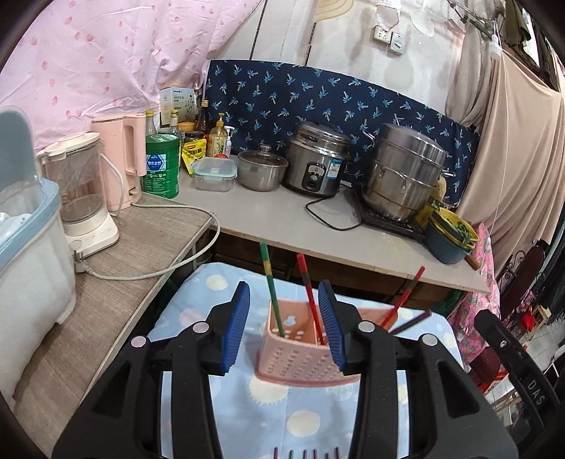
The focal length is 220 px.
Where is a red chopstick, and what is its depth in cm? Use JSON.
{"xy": [301, 258], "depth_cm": 24.4}
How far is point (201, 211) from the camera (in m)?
0.539
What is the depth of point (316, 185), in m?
0.778
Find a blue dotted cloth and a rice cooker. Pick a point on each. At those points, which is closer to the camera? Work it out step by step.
Blue dotted cloth: pixel (313, 415), depth ~ 24.0 cm
Rice cooker: pixel (318, 152), depth ~ 72.1 cm
Compare the depths: 24.0 < 72.1
Closer to the camera: blue dotted cloth
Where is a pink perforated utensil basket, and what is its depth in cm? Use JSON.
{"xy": [295, 359], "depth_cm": 23.5}
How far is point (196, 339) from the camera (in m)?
0.068
